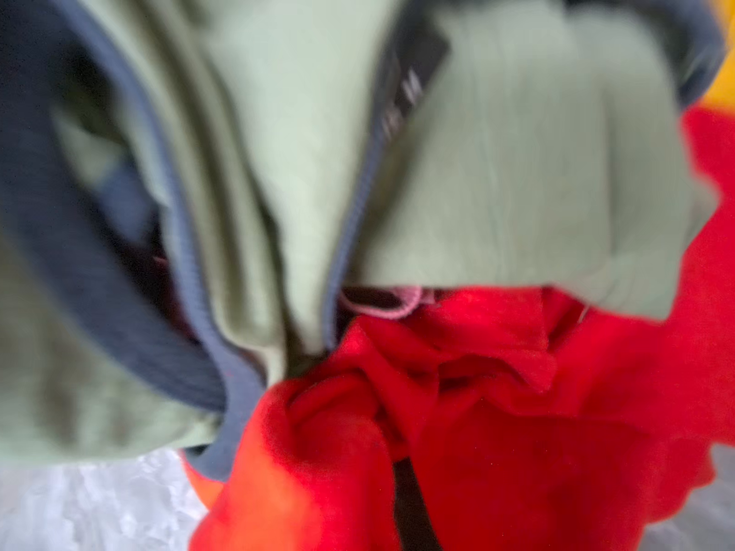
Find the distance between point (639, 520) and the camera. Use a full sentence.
Measured from the camera, point (639, 520) is 10.5 cm away.
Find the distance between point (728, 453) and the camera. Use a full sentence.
Measured from the camera, point (728, 453) is 11.3 cm away.
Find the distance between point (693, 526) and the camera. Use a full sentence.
Measured from the camera, point (693, 526) is 11.2 cm away.
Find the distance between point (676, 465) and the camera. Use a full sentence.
Measured from the camera, point (676, 465) is 11.1 cm away.
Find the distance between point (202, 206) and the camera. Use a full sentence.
Measured from the camera, point (202, 206) is 6.0 cm away.
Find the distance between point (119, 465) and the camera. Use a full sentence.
Measured from the camera, point (119, 465) is 22.9 cm away.
